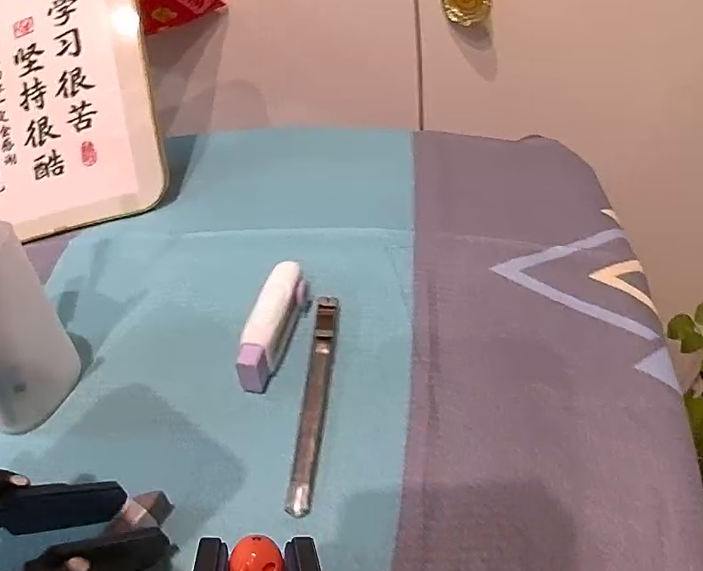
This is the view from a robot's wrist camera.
Check if the spot at column 362, row 30 is closer to camera than the spot at column 336, row 244.
No
The spot at column 72, row 266 vs the spot at column 613, row 423, which is nearer the lens? Tell me briefly.
the spot at column 613, row 423
Depth reading at the spot at column 205, row 72? Tell me briefly.
Depth: 66.1 cm.
